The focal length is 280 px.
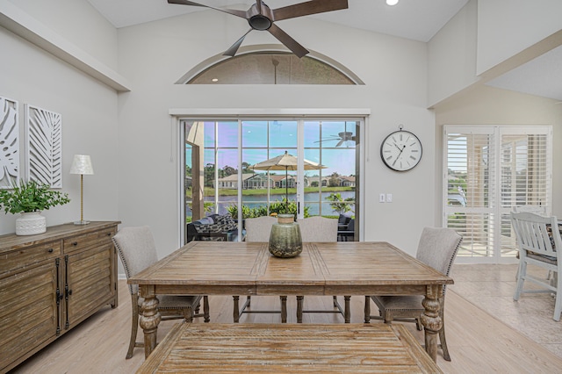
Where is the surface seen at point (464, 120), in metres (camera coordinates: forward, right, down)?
(4.54, 2.97, -1.07)

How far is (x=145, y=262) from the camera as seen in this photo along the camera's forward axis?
7.41 ft

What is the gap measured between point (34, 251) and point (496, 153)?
5.89 metres

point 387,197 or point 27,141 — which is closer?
point 27,141

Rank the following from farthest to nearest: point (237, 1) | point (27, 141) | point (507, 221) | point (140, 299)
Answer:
point (507, 221)
point (237, 1)
point (27, 141)
point (140, 299)

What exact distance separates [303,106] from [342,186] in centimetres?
126

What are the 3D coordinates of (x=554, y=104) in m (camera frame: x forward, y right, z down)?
(4.57, 4.46, -1.34)

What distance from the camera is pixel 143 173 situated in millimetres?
3881

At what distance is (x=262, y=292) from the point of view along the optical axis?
1631 mm

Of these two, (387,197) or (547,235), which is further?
(387,197)

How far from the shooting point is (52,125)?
2.76 meters

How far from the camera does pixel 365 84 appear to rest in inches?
154

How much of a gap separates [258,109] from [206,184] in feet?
4.28

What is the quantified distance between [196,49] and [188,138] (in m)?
1.22

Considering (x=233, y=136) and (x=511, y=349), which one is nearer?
(x=511, y=349)

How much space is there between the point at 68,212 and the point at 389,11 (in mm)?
4353

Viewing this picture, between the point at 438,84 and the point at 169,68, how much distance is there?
359 cm

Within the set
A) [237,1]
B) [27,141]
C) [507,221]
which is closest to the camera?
[27,141]

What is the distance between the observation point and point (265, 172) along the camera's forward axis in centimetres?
402

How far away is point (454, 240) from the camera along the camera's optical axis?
1998 mm

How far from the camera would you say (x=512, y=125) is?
4.53 meters

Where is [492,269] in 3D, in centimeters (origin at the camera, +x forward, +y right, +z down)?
(433, 326, 127)

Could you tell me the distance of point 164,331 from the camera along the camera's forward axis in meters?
2.56
